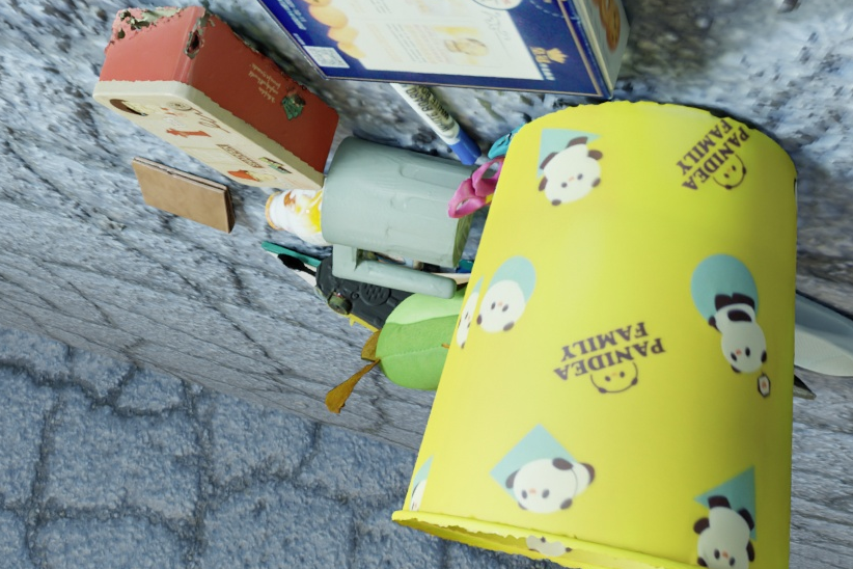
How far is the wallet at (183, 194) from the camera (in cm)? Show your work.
Endpoints: (137, 178), (234, 212)
Physical span ≈ 10.7 cm
Apparent span = √((234 - 137)² + (212 - 178)²) = 103 px
Focal length ≈ 950 px
Distance = focal length · physical span / apparent span = 950 · 10.7 / 103 = 98.7 cm
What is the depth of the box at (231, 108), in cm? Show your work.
Endpoints: (110, 32), (328, 157)
Physical span ≈ 17.4 cm
Apparent span = √((328 - 110)² + (157 - 32)²) = 251 px
Distance = focal length · physical span / apparent span = 950 · 17.4 / 251 = 65.9 cm
